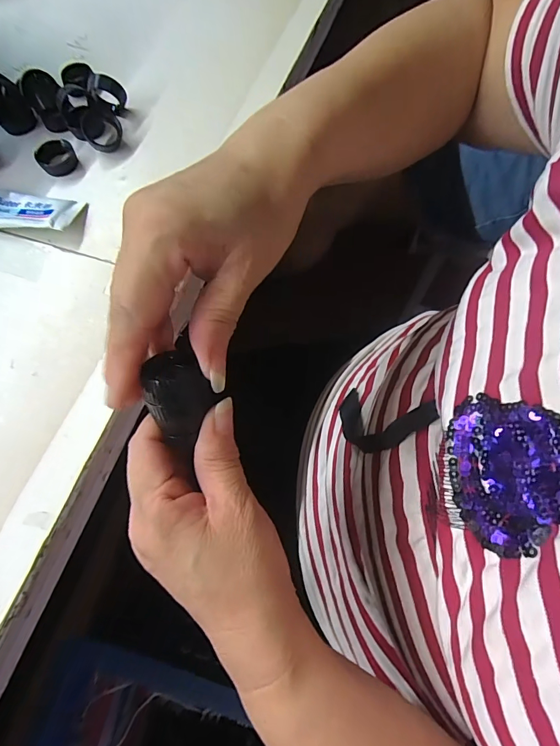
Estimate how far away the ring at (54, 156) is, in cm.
30.6
